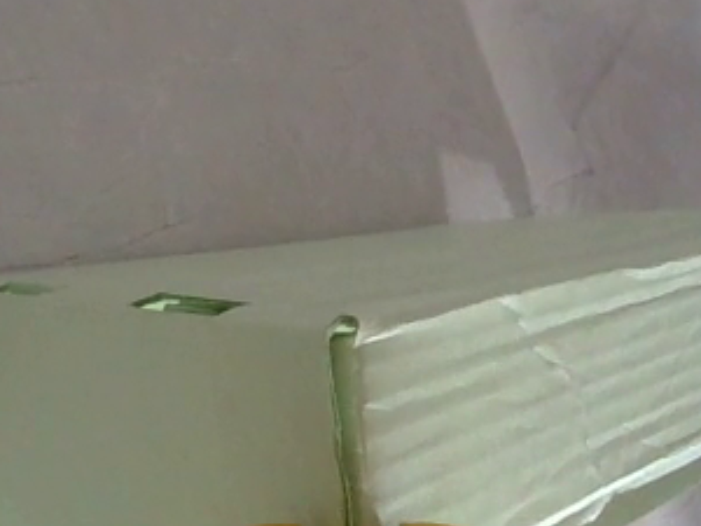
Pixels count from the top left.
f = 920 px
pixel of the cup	Not found.
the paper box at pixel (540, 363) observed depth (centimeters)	11
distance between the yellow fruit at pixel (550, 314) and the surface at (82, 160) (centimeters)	Not in frame.
